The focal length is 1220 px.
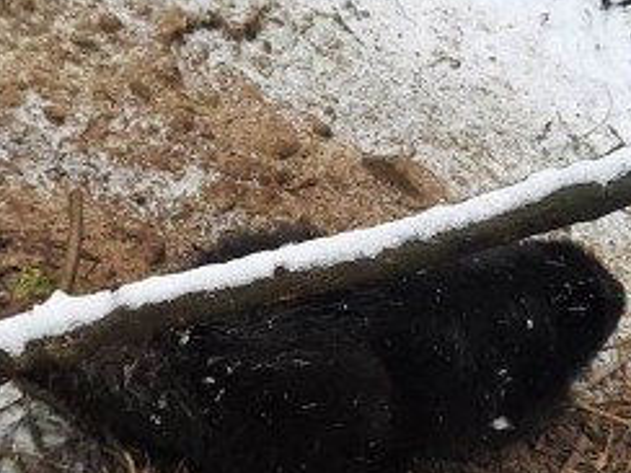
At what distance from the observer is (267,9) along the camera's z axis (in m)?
4.49

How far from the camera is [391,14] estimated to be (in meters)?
4.71

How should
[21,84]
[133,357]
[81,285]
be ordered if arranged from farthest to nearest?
[21,84]
[81,285]
[133,357]

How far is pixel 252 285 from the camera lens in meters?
2.35

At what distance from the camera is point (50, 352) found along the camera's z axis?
2.37 meters

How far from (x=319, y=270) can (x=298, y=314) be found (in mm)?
499

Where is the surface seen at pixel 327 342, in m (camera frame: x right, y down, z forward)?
(0.02, 0.25, 2.81)

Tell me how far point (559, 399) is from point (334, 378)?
0.84m

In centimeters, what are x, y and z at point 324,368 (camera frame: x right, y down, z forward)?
(2, 30, 276)

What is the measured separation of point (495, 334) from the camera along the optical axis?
308cm

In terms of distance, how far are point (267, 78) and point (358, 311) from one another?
1579mm

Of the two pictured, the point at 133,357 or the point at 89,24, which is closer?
the point at 133,357

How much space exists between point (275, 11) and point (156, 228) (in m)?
1.30

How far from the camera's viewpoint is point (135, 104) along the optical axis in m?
3.94

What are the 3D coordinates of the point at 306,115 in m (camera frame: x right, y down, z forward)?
(-0.04, -0.41, 4.19)

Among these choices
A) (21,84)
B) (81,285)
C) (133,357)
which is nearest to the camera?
(133,357)

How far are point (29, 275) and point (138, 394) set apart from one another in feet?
2.02

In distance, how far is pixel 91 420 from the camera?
283 cm

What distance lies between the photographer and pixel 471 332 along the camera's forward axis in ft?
9.98

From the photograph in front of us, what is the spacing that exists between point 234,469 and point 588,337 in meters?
1.09

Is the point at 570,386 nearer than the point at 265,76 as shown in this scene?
Yes

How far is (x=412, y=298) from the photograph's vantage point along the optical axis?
2.97m
